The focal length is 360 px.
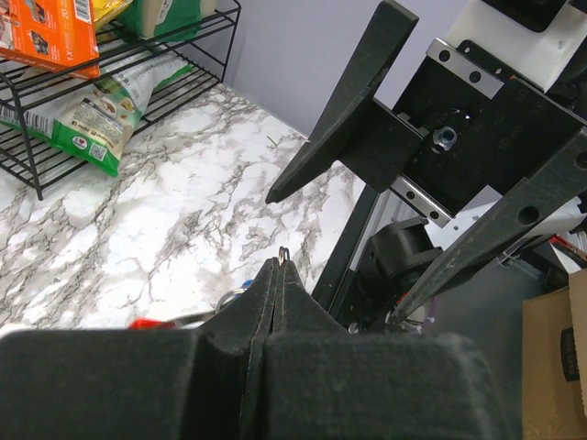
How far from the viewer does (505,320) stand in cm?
65.2

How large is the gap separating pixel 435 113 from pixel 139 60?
44.1cm

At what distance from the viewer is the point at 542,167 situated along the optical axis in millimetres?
165

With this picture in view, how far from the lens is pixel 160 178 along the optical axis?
55.1 cm

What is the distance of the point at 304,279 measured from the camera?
1.786 feet

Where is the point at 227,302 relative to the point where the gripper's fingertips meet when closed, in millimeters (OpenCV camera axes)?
(-84, 85, 330)

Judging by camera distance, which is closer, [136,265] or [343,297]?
[136,265]

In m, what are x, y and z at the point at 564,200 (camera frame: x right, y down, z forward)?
(0.121, -0.011, 0.161)

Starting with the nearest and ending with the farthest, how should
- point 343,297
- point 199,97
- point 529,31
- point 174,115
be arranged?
point 529,31
point 343,297
point 174,115
point 199,97

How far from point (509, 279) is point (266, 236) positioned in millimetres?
515

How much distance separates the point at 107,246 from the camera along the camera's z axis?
0.459 meters

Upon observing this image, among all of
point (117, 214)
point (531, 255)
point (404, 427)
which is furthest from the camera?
point (531, 255)

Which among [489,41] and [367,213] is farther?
[367,213]

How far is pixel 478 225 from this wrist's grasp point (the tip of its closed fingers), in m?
0.100

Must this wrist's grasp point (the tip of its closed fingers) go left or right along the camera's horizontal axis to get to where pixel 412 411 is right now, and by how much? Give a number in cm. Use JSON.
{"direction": "right", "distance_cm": 1.6}

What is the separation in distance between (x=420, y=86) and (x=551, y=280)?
0.734 m

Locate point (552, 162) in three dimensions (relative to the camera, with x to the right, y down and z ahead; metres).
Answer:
(0.117, -0.028, 0.162)

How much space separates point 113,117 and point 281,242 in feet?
0.978

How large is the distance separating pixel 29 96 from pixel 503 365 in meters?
0.776

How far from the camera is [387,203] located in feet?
2.375

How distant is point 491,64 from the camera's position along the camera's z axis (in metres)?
0.179

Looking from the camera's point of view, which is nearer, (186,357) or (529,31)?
(186,357)

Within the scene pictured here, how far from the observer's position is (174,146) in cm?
59.8

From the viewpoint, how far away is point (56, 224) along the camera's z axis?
450mm

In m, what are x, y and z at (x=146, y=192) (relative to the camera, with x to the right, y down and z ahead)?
(-0.220, -0.046, 0.526)

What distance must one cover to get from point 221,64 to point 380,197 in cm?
42.0

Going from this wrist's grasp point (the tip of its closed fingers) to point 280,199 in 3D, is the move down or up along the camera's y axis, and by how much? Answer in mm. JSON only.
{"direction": "up", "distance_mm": 33}
